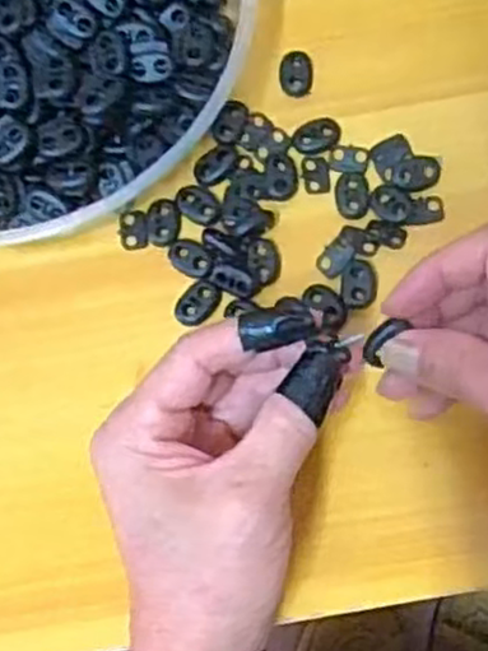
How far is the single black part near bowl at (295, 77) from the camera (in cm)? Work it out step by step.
Endpoints: (295, 50), (295, 98)
Physical size ≈ 2.2 cm
Size in the image = 98 - 50 = 48 px
Focal length ≈ 900 px
Depth = focal length · physical size / size in the image = 900 · 2.2 / 48 = 41.3 cm
